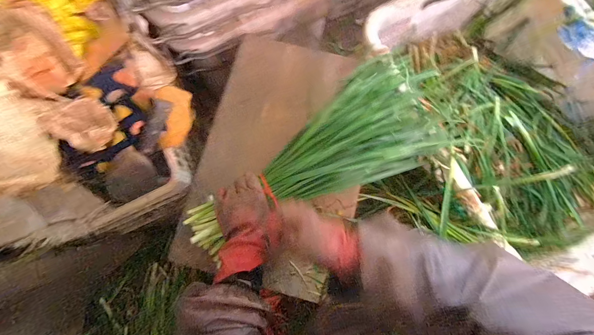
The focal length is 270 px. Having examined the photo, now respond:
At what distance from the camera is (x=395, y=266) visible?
0.287 metres

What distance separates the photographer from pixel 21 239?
39.0cm

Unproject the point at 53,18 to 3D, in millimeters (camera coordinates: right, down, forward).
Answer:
(-331, -202, 363)

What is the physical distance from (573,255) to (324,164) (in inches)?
22.59

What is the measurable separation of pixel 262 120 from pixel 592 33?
717mm

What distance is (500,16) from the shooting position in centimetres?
71.6

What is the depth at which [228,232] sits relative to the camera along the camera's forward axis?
404 millimetres

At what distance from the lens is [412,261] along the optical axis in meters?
0.292

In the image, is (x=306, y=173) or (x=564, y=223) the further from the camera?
(x=564, y=223)

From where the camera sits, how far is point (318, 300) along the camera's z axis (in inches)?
18.27

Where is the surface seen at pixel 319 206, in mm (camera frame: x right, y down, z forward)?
(43, 76, 514)

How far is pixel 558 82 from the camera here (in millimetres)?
667

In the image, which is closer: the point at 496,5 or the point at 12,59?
the point at 12,59

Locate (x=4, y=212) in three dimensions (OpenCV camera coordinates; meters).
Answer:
(-0.398, 0.061, 0.365)

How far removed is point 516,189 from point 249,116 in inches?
24.80

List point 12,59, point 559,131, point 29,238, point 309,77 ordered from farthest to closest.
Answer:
point 559,131 → point 309,77 → point 29,238 → point 12,59

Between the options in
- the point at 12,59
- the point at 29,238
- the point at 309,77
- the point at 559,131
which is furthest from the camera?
the point at 559,131

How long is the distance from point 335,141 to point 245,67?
269 millimetres

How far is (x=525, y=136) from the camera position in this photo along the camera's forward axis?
2.035 feet

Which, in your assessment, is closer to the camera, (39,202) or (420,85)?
(39,202)

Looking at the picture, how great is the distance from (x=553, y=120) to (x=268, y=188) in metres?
0.714

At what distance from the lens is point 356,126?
439 mm

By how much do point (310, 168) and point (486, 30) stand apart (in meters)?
0.723
